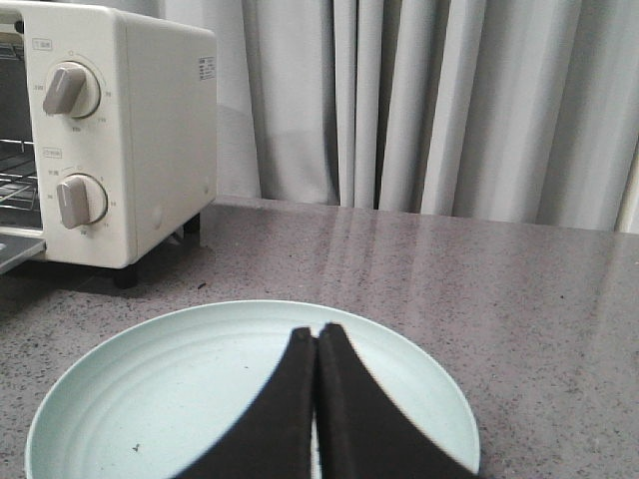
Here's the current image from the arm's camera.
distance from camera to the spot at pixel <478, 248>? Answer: Somewhere near 544 mm.
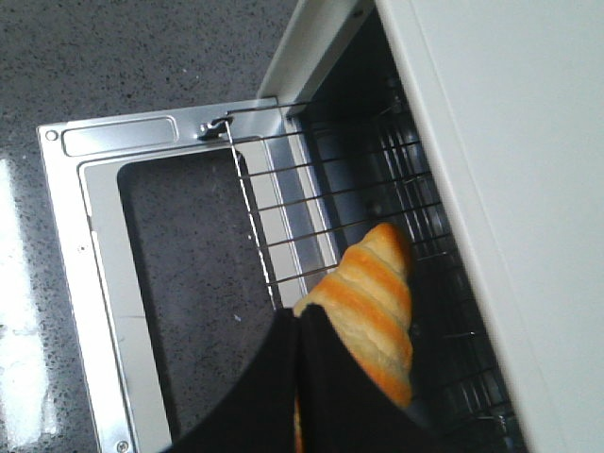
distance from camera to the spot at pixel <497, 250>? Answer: Somewhere near 176 mm.
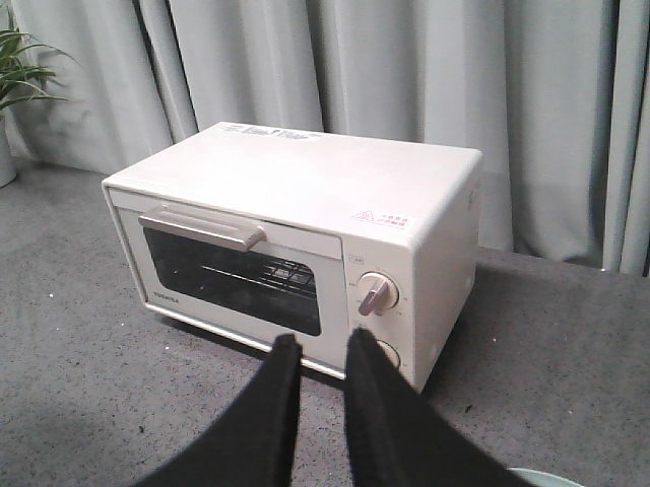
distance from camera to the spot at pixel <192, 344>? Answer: Somewhere near 596 mm.
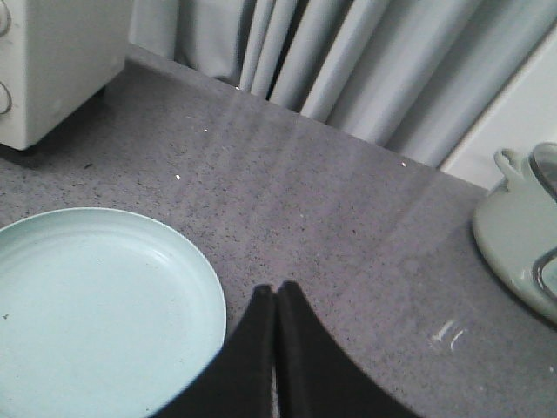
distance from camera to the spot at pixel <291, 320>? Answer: Somewhere near 91 mm.
